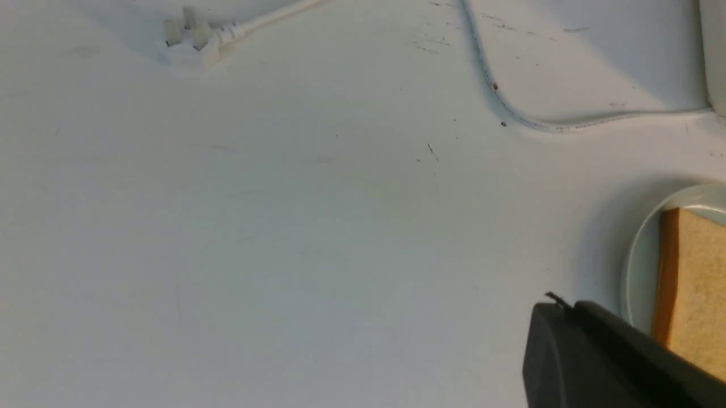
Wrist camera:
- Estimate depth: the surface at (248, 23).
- 354 millimeters
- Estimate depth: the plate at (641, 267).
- 353 millimeters
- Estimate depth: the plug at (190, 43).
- 332 millimeters
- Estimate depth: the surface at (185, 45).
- 331 millimeters
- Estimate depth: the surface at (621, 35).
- 430 millimeters
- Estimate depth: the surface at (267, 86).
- 349 millimeters
